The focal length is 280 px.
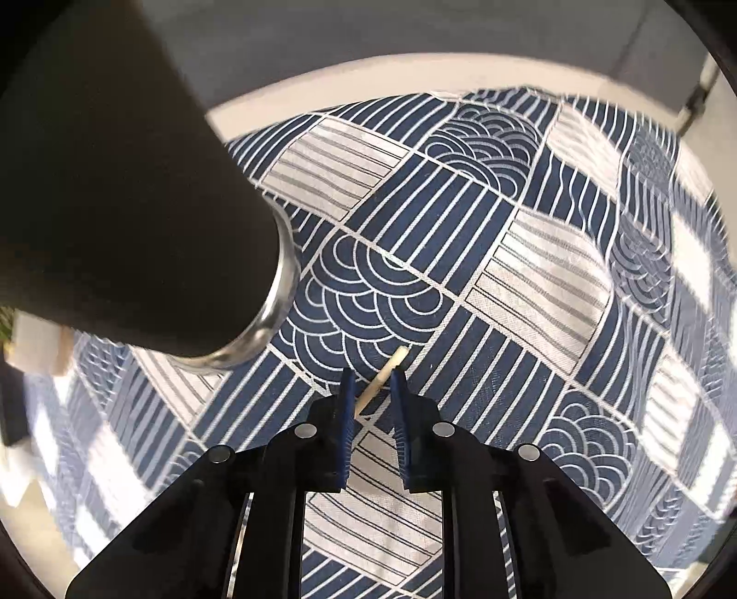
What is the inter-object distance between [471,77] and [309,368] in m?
0.279

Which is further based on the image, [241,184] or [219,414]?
[219,414]

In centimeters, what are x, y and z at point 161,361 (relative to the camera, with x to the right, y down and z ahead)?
(-13.1, 3.4, 14.5)

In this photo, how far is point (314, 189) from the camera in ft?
0.529

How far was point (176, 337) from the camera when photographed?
0.101 metres

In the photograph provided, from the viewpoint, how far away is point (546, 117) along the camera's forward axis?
0.157 meters

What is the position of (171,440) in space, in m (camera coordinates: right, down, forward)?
(-0.121, 0.083, 0.130)

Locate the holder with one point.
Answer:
(130, 194)

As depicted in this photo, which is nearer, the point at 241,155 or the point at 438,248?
the point at 438,248

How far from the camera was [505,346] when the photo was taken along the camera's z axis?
126 mm

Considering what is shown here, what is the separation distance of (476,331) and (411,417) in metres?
0.061

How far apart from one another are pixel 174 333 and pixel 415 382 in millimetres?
108

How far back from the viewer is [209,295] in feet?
0.323

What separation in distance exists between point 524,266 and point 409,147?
10.4cm

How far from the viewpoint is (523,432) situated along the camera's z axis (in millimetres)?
114

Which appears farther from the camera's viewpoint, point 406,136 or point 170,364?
point 406,136

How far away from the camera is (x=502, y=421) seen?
0.384 ft

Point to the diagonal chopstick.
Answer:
[385, 376]

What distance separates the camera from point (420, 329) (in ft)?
0.436
